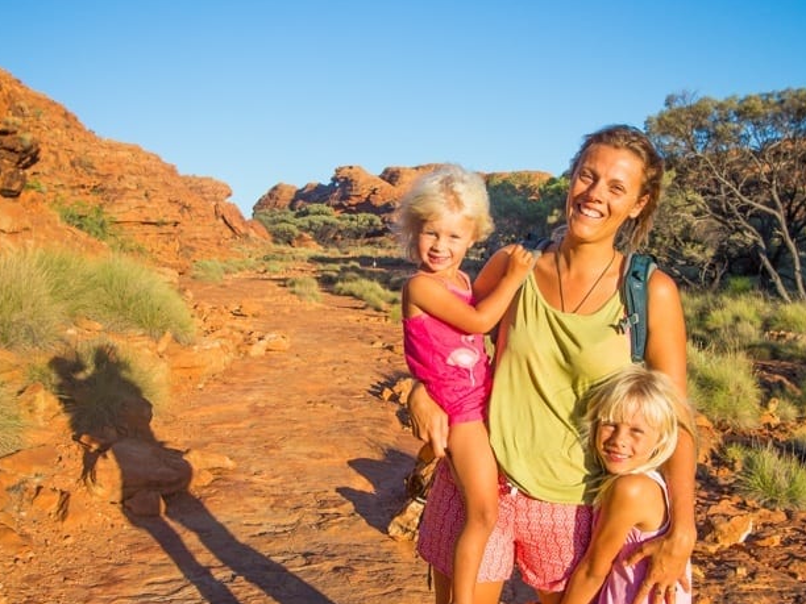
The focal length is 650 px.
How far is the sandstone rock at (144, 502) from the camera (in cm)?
436.7
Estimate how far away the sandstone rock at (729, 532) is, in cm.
434.8
